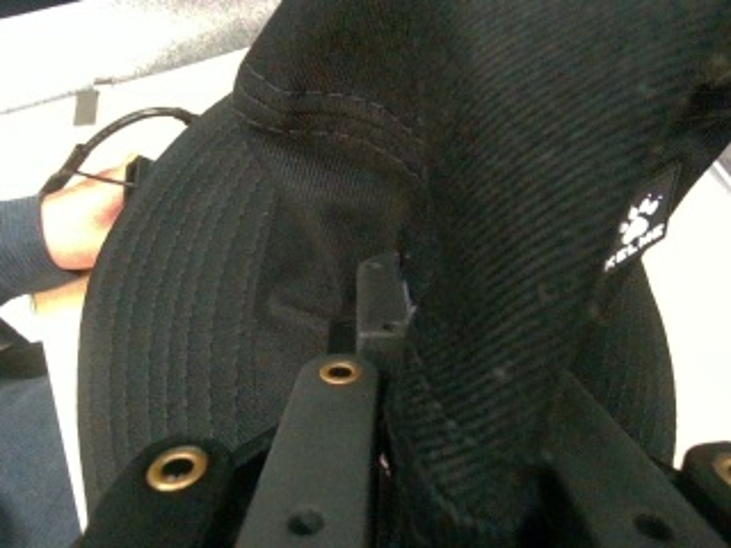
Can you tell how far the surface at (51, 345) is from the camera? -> around 15.6 in
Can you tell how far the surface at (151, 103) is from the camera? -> around 19.8 in
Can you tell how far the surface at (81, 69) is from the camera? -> around 42.1 in
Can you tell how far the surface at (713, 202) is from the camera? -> around 18.8 in
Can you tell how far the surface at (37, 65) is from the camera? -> around 41.4 in
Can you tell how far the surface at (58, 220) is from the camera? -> around 13.4 in
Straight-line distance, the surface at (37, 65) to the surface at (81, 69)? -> around 3.4 in
